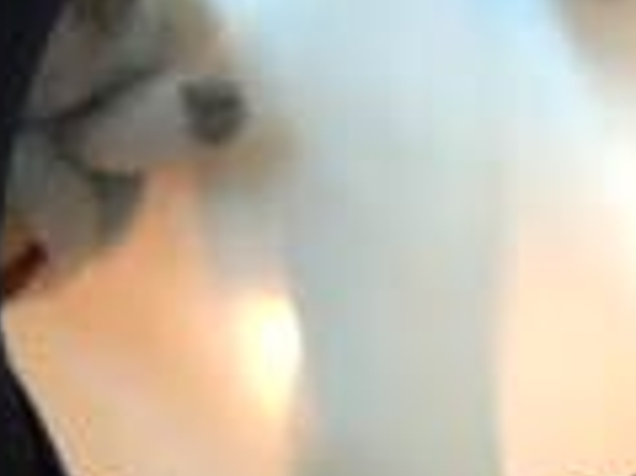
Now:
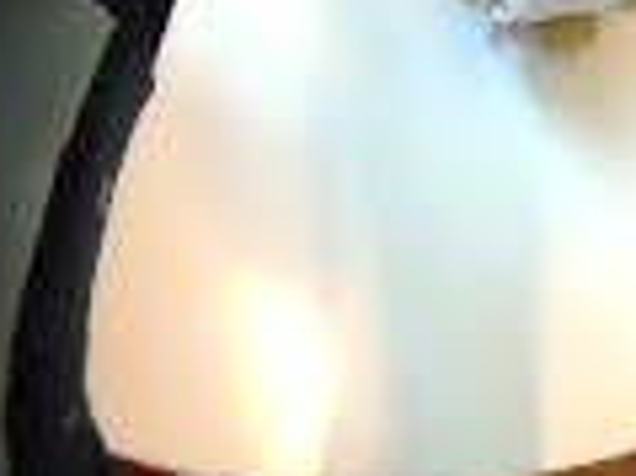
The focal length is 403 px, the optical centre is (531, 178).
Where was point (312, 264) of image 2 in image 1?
[282, 270]
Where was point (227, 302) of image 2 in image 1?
[181, 320]
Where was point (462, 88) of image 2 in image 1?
[476, 24]
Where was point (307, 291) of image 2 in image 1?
[279, 304]
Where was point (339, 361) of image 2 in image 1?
[329, 387]
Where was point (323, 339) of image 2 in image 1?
[306, 362]
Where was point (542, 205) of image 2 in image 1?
[581, 182]
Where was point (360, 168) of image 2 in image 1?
[338, 137]
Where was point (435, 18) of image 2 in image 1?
out of view
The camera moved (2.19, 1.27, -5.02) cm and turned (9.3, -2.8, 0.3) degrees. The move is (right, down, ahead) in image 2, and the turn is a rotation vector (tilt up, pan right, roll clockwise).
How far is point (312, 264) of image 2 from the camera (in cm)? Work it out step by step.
In image 1: (282, 270)
Lens distortion: too large to triangulate
Estimated depth ~ 17.5 cm
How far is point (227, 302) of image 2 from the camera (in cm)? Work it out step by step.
In image 1: (181, 320)
Lens distortion: too large to triangulate
Estimated depth ~ 16.2 cm
